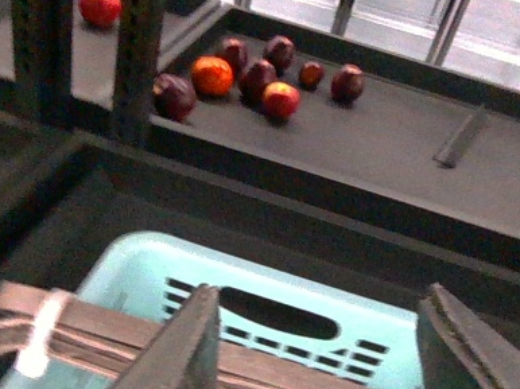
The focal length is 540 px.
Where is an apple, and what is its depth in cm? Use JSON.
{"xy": [280, 98], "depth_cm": 112.1}
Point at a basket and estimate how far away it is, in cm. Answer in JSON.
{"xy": [356, 338], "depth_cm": 44.8}
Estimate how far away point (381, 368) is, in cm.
45.2
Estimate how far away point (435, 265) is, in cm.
74.3
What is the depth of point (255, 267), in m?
0.443
